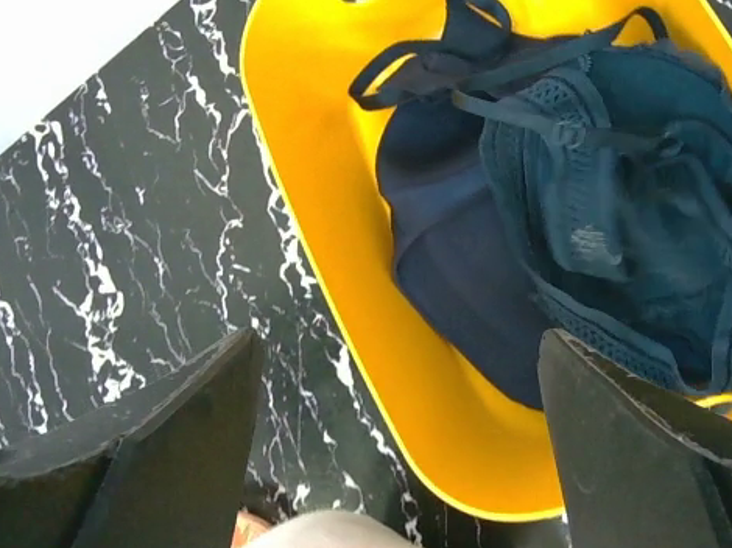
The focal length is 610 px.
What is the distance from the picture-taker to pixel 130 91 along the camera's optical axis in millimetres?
547

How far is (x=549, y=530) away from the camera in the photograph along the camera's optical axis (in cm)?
37.2

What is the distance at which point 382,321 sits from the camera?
1.106 feet

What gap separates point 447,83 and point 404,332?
149 millimetres

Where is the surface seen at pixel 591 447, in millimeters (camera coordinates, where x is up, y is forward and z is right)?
(-32, 109, 41)

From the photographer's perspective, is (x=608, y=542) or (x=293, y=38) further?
(x=293, y=38)

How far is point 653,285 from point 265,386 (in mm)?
291

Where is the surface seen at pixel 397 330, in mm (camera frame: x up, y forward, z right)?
(-32, 344, 18)

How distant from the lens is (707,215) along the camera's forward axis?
0.877ft

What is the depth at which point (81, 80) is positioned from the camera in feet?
1.878

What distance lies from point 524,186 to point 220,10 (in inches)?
12.64

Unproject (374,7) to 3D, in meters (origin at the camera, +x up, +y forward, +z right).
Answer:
(0.166, 0.377, 0.005)

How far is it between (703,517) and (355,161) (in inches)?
13.58

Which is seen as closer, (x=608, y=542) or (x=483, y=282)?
(x=608, y=542)

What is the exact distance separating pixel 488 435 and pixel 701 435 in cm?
27.4

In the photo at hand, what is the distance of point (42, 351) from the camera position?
586 millimetres

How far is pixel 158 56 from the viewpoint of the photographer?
53.3 centimetres

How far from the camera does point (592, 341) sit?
0.312m

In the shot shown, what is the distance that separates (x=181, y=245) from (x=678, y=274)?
1.247 ft

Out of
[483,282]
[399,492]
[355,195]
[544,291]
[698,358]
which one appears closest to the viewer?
[698,358]

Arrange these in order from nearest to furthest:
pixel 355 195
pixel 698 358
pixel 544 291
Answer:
pixel 698 358
pixel 544 291
pixel 355 195

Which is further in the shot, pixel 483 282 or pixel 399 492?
pixel 399 492

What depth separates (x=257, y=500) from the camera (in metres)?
0.471
